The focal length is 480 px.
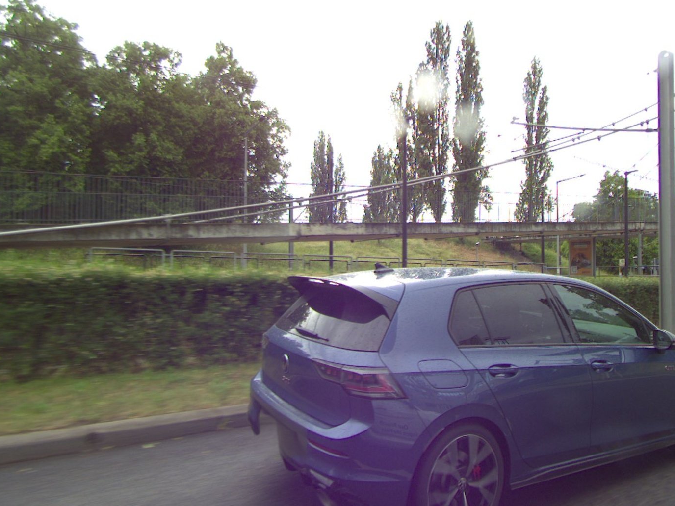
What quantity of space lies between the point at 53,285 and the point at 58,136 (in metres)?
30.2

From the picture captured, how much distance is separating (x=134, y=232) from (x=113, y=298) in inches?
271

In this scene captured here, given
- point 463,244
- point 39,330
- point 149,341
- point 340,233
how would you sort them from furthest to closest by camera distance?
point 463,244 → point 340,233 → point 149,341 → point 39,330

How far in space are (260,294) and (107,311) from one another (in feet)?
14.3

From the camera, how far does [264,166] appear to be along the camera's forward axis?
3673 cm

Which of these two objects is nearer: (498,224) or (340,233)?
(340,233)

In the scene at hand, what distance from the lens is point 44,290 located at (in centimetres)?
551

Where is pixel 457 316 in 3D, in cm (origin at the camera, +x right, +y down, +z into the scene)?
(68, 35, 271)

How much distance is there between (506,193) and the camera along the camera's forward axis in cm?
1956

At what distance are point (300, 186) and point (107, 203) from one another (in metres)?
22.7

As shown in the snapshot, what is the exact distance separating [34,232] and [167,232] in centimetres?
294

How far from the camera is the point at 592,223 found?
2228 centimetres

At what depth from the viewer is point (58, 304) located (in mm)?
5660

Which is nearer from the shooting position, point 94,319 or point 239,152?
point 94,319

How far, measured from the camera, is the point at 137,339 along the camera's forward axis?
20.1 ft

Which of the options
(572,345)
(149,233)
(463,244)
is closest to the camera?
(572,345)

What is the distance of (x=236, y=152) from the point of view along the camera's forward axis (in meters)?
36.8

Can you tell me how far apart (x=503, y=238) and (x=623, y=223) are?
4472cm

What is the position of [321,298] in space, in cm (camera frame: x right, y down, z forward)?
(-8, 22, 244)

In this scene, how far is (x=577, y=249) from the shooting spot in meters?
24.4

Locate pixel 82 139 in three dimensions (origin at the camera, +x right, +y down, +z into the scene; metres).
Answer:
(-17.40, -7.41, 33.77)

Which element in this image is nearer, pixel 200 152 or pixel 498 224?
pixel 498 224

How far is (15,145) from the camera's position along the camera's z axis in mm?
31146
